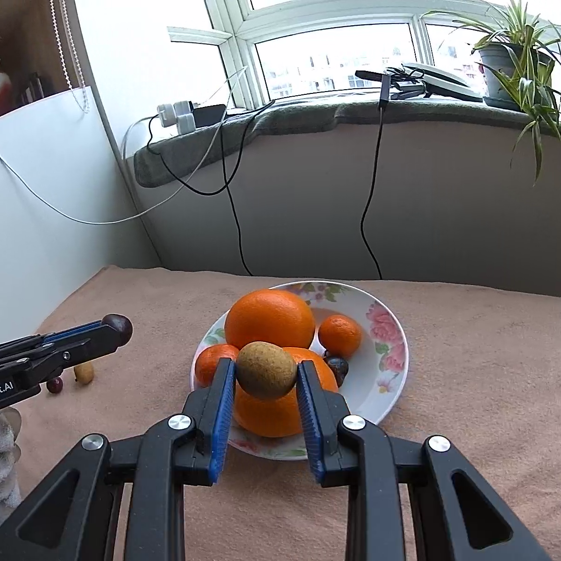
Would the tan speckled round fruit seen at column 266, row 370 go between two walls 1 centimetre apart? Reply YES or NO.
NO
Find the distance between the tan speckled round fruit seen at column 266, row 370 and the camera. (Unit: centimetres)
~11.0 centimetres
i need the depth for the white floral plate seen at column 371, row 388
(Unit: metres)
~0.195 metres
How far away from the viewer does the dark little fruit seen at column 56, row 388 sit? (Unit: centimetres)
~28.2 centimetres
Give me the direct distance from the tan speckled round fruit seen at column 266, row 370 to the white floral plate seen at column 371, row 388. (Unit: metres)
~0.123 metres
